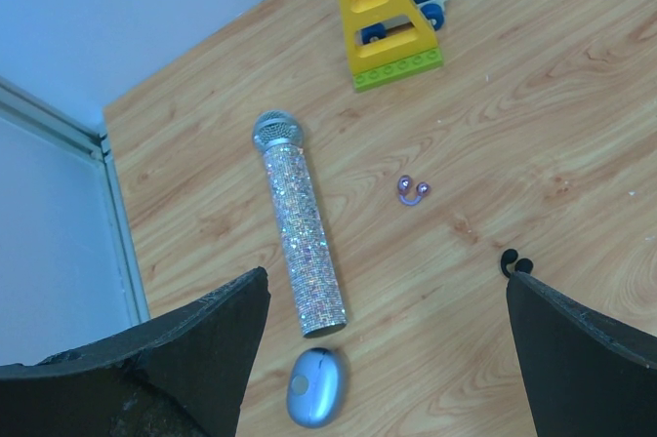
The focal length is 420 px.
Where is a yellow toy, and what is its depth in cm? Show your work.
Pixel: (399, 56)
Edges: (345, 43), (427, 20)
Size in pixels = √((427 − 345)² + (43 − 20)²) = 85 px
True size ≈ 8.2 cm
Depth = focal length × true size / size in pixels = 420 × 8.2 / 85 = 40.5 cm
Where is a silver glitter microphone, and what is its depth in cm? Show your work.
Pixel: (278, 132)
Edges: (278, 228), (320, 217)
Size in pixels = √((320 − 278)² + (228 − 217)²) = 43 px
True size ≈ 3.9 cm
Depth = focal length × true size / size in pixels = 420 × 3.9 / 43 = 38.1 cm
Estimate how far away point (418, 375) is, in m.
0.345
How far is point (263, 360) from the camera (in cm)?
38.7
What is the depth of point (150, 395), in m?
0.077
